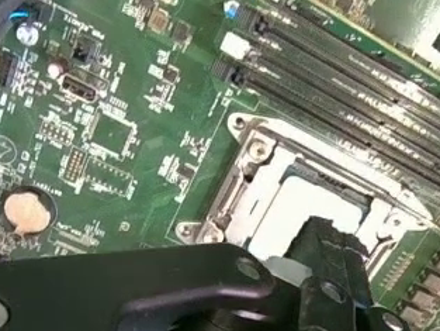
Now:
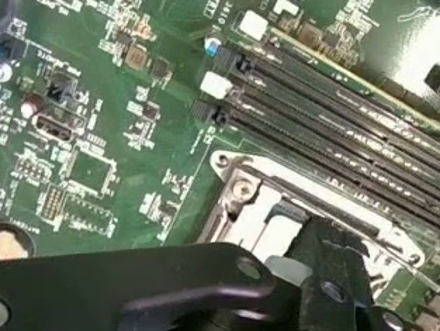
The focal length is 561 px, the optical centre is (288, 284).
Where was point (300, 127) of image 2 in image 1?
[314, 89]
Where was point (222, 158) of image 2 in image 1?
[239, 121]
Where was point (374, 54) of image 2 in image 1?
[385, 18]
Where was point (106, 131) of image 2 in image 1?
[127, 94]
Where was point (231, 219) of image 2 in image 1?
[246, 180]
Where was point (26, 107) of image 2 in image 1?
[52, 68]
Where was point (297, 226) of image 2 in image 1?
[310, 186]
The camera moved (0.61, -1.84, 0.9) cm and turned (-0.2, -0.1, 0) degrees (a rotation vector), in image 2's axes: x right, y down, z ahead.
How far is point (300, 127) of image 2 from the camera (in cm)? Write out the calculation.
In image 1: (314, 89)
Lens distortion: small
Corrected for the turn = (314, 89) rotated by (0.2, 0.1, 0) degrees = (315, 87)
Disparity in y = 87 - 127 = -40 px
Pixels from centre = 87 - 284 = -197 px
Depth = (focal length × move down - pixels from centre × move ahead) / disparity = (561 × (-1.84) - (-197) × 0.9) / (-40) = (-1032.24 - (-177.3)) / (-40) = -854.94 / (-40) = 21.4 cm
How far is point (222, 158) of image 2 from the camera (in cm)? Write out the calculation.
In image 1: (239, 121)
Lens distortion: small
Corrected for the turn = (239, 121) rotated by (0.2, 0.1, 0) degrees = (240, 119)
Disparity in y = 119 - 158 = -39 px
Pixels from centre = 119 - 284 = -165 px
Depth = (focal length × move down - pixels from centre × move ahead) / disparity = (561 × (-1.84) - (-165) × 0.9) / (-39) = (-1032.24 - (-148.5)) / (-39) = -883.74 / (-39) = 22.7 cm
